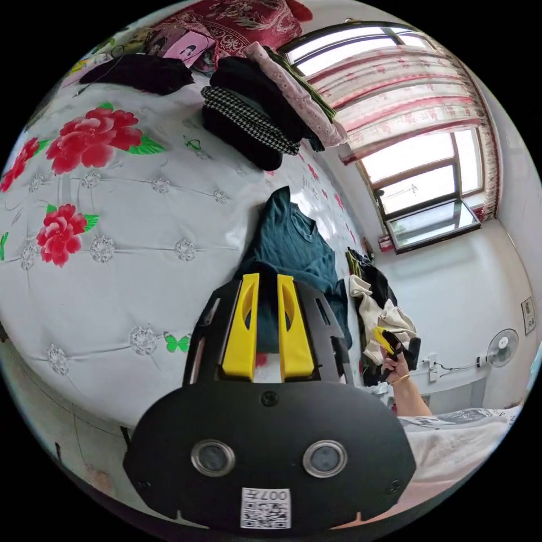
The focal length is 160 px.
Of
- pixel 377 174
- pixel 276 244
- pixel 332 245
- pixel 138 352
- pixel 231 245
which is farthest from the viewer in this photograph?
pixel 377 174

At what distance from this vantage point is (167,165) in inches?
9.58

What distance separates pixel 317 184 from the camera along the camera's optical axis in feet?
3.700

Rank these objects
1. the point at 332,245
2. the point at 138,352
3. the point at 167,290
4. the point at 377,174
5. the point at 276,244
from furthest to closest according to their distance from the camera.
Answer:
the point at 377,174 → the point at 332,245 → the point at 276,244 → the point at 167,290 → the point at 138,352

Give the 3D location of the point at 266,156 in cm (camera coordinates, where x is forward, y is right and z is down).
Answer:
(45.5, -1.9, -40.6)

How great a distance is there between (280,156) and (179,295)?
1.791 feet

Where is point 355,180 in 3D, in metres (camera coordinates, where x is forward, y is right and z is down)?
(1.741, 1.123, -1.271)

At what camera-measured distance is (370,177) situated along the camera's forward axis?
1.869m

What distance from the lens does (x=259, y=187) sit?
0.479 meters

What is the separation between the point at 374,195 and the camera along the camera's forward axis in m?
1.976

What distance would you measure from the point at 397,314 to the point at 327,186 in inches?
53.96

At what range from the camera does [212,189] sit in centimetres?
32.6

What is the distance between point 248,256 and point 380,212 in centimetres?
273.2

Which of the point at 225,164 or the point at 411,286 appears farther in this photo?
the point at 411,286

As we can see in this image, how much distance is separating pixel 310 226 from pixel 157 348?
2.290ft

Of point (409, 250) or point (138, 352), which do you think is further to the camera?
point (409, 250)

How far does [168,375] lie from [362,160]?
2744 millimetres

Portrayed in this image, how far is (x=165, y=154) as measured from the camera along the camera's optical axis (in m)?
0.240

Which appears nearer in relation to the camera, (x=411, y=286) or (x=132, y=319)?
(x=132, y=319)

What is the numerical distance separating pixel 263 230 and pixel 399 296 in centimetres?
261.5

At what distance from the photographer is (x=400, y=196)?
6.358 ft

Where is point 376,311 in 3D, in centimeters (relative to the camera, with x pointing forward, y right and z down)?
(96.9, 73.7, 26.0)

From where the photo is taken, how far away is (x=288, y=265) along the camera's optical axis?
453mm
